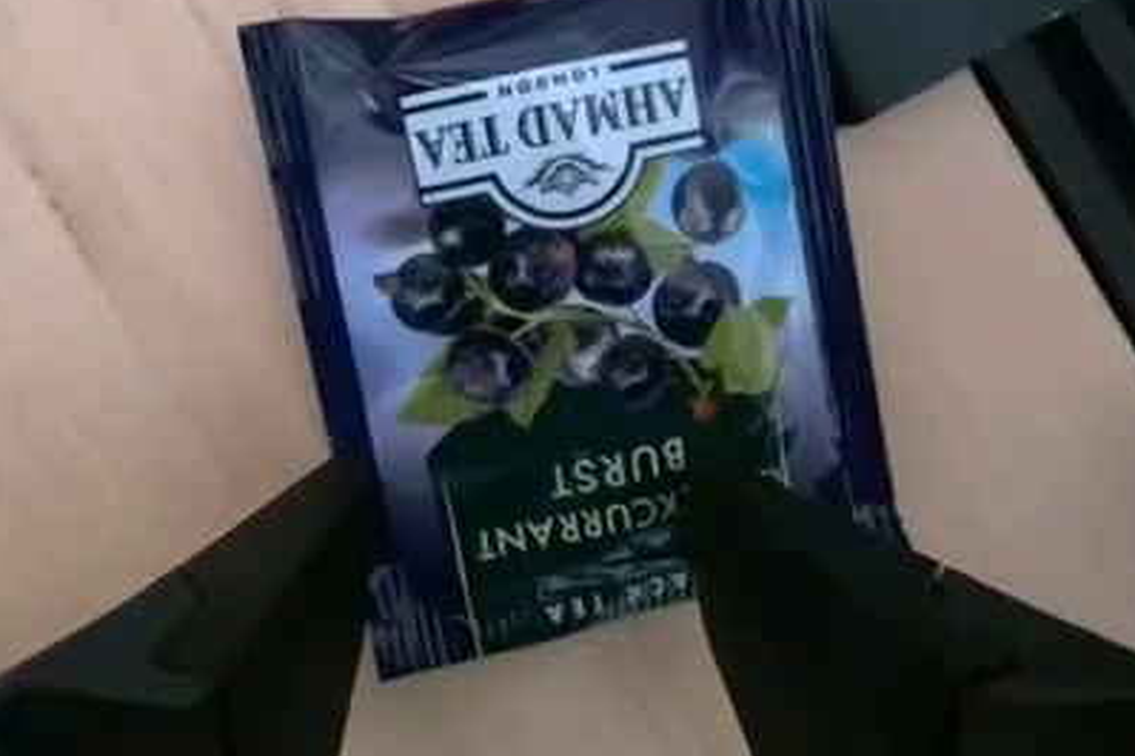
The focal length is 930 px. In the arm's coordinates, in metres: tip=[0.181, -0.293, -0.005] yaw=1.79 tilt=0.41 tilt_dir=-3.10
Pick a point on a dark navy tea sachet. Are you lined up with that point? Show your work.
Dark navy tea sachet: pixel (571, 309)
Going straight down, the gripper lands at: (534, 502)
Gap right in the image ≈ 0.004 m
Gap up in the image ≈ 0.023 m
Image right, in the arm's axes = (cos(yaw), sin(yaw)) = (cos(1.79), sin(1.79)) = (-0.217, 0.976)
Image up, in the arm's axes = (-sin(yaw), cos(yaw)) = (-0.976, -0.217)
Move = gap right · image right + gap up · image up = 0.004 · (-0.217, 0.976) + 0.023 · (-0.976, -0.217) = (-0.023, -0.001) m
New position = tip + move = (0.181, -0.293) + (-0.023, -0.001) = (0.158, -0.294) m
Distance to move = √((-0.023)² + (-0.001)²) = 0.023 m
Lined up (within 0.02 m)? 0.023 ≥ 0.02, so no
